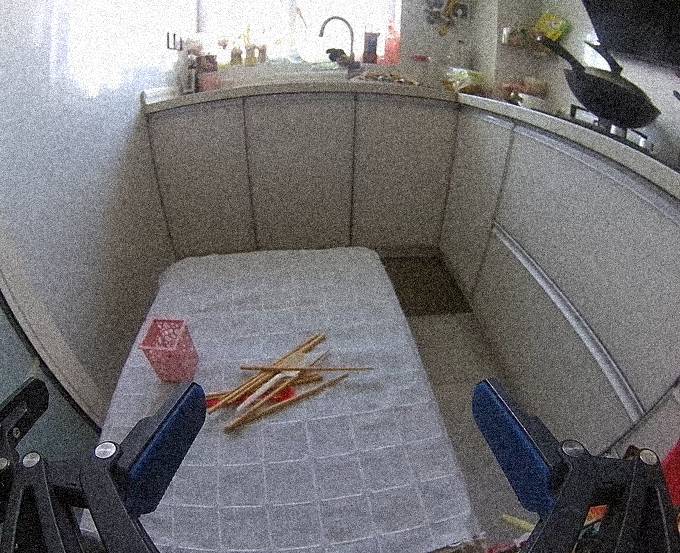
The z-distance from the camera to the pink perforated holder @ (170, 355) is 46.5 cm.
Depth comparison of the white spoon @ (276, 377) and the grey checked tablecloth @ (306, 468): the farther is the white spoon.
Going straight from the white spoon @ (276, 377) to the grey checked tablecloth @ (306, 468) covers 16.9 cm.
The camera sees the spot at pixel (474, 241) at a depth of 100.8 cm.
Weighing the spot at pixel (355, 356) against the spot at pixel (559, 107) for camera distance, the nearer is the spot at pixel (355, 356).
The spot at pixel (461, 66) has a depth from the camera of 115.6 cm.
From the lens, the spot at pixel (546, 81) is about 99.5 cm away.
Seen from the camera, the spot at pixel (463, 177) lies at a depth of 103.5 cm.
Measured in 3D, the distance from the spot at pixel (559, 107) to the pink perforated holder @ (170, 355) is 161.4 cm.
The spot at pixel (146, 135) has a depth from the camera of 91.7 cm.
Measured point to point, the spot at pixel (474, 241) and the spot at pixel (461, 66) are 91.0 cm apart.
